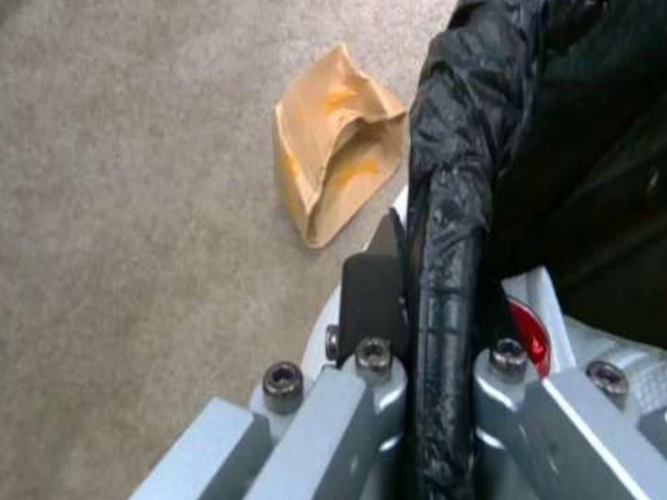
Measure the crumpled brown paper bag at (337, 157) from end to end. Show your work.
True span ≈ 13.9 cm
Opposite edges: (279, 100), (375, 194)
Span in pixels = sqrt((375 - 279)^2 + (194 - 100)^2) = 134 px
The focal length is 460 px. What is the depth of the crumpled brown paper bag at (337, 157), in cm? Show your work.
Distance from the camera = focal length * true span / span in pixels = 460 * 13.9 / 134 = 47.7 cm
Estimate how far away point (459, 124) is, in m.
0.11
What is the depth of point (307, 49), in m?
0.61
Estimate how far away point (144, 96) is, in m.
0.54
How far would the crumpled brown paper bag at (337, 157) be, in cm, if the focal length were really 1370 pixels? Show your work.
Distance from the camera = focal length * true span / span in pixels = 1370 * 13.9 / 134 = 142.1 cm
